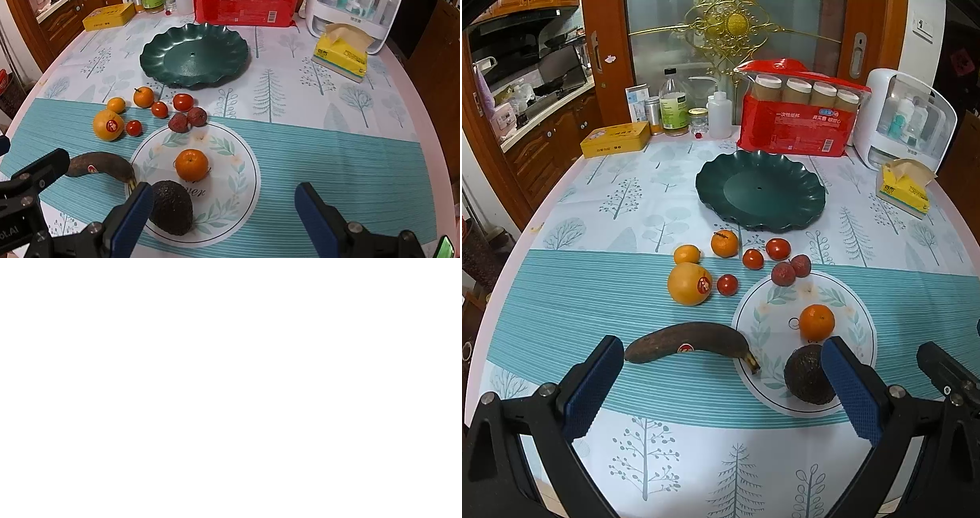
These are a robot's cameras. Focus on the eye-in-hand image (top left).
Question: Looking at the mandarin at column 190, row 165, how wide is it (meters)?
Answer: 0.048 meters.

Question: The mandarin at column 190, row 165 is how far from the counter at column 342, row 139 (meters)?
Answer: 0.265 meters.

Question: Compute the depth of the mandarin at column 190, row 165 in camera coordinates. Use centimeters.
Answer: 26.9 centimeters.

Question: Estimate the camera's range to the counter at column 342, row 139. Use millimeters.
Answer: 331 millimeters.

